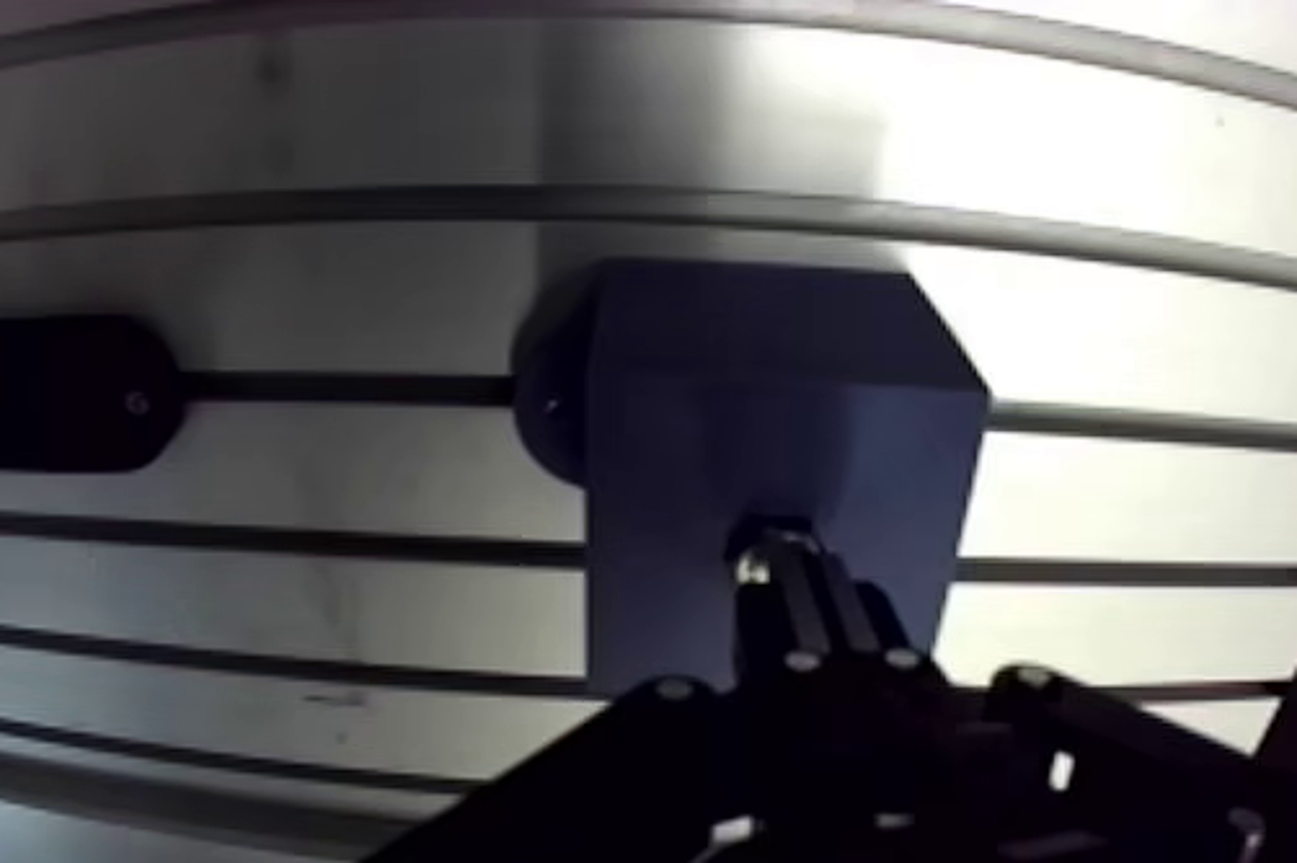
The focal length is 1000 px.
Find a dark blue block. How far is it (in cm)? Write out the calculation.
Location: (784, 404)
Endpoints: (587, 476), (970, 476)
Apparent size = 970 - 587 = 383 px
Real size: about 7.3 cm
Depth = focal length * real size / apparent size = 1000 * 7.3 / 383 = 19.1 cm
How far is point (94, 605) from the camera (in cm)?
29.9
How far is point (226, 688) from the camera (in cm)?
31.4
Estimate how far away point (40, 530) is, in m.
0.29
